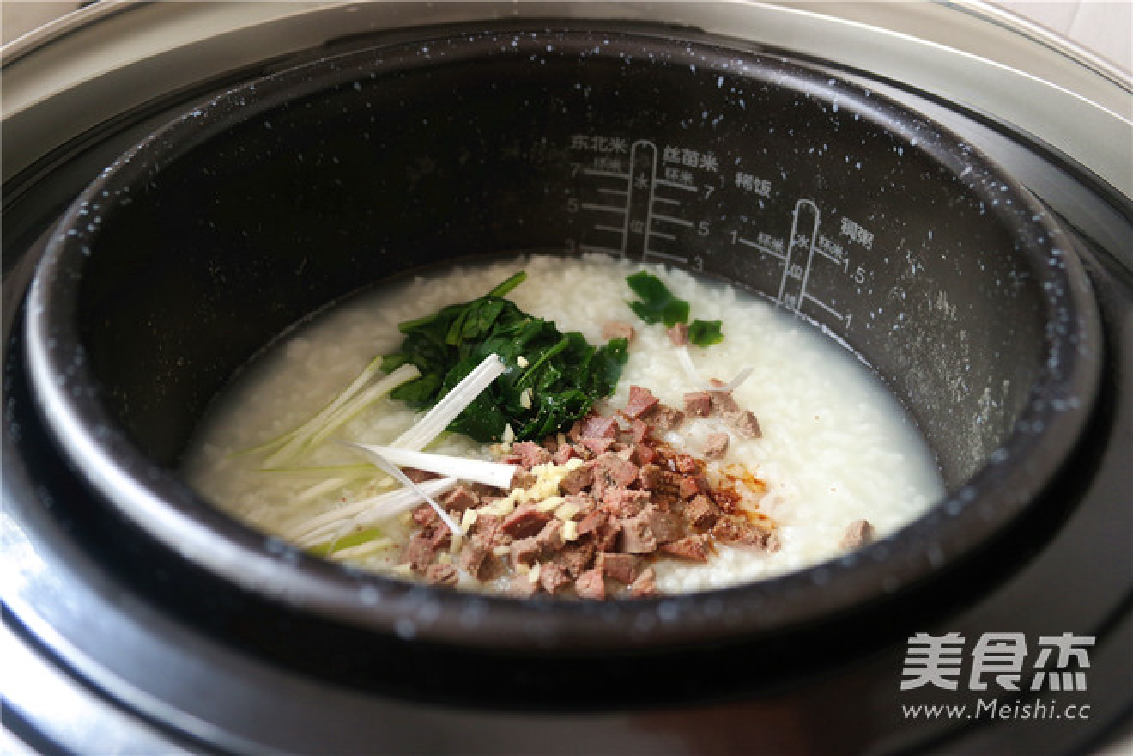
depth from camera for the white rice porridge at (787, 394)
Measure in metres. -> around 0.406 m
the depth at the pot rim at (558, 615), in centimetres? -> around 26.7 cm
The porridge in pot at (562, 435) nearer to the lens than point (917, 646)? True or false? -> false
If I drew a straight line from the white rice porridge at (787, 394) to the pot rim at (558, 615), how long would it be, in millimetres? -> around 157 mm
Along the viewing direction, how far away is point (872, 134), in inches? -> around 15.2 in
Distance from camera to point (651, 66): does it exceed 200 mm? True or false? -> true
